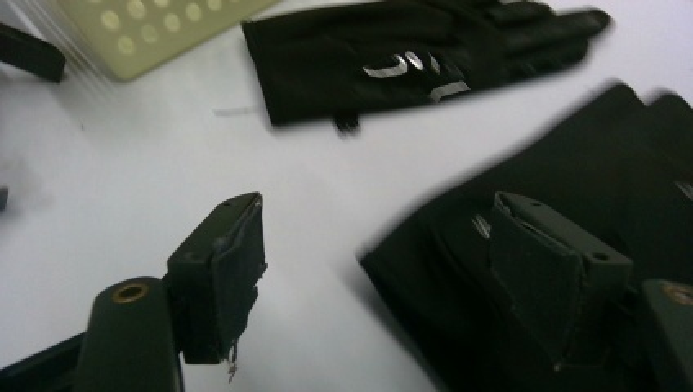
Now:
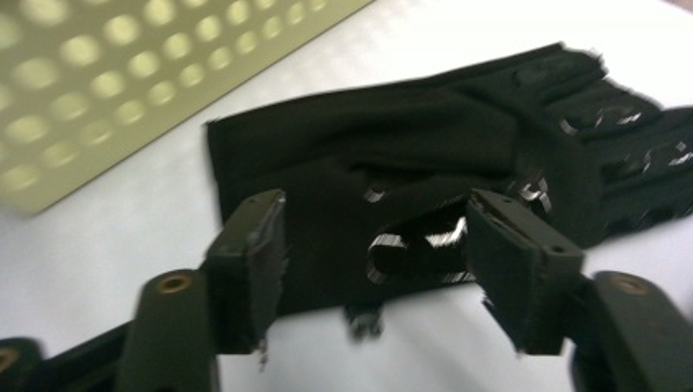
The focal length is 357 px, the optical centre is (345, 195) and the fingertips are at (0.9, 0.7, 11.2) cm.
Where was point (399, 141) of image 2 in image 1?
[374, 30]
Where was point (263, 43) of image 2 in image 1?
out of view
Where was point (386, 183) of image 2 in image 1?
[366, 47]
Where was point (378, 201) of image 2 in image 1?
[360, 55]
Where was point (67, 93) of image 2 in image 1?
out of view
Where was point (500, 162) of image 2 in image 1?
[439, 37]
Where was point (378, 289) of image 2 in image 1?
[356, 103]
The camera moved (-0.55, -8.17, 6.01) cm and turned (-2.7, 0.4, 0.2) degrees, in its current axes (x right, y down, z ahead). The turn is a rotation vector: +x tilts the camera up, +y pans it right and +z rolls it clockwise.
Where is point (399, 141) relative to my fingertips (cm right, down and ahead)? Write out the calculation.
Same point in image 1: (374, 30)
Lens distortion: small
Without the rotation = (374, 30) rotated by (2.7, -0.4, -0.2) degrees = (372, 9)
Shift in y = 9 - 141 = -132 px
Pixels from centre = 9 - 195 = -186 px
Depth = (focal length × move down - pixels from centre × move ahead) / shift = (357 × (-8.17) - (-186) × 6.01) / (-132) = (-2916.69 - (-1117.86)) / (-132) = -1798.83 / (-132) = 13.6 cm
Right of the camera = (x - centre x) × depth / focal length = (399 - 345) × 13.6 / 357 = 2.1 cm
Down from the camera = (y - centre y) × depth / focal length = (141 - 195) × 13.6 / 357 = -2.1 cm
From the fingertips = (right, down, depth) - fingertips = (2.1, -2.1, 13.6) - (0.9, 0.7, 11.2) = (1.2, -2.8, 2.4) cm
Between the fingers? no
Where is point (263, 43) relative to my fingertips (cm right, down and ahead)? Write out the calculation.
Same point in image 1: out of view, so can't triangulate
Estimated depth ≈ 17.5 cm
Right of the camera = (x - centre x) × depth / focal length = (263 - 345) × 17.5 / 357 = -4.0 cm
Down from the camera = (y - centre y) × depth / focal length = (43 - 195) × 17.5 / 357 = -7.5 cm
From the fingertips = (right, down, depth) - fingertips = (-4.0, -7.5, 17.5) - (0.9, 0.7, 11.2) = (-4.9, -8.2, 6.3) cm
Between the fingers? no
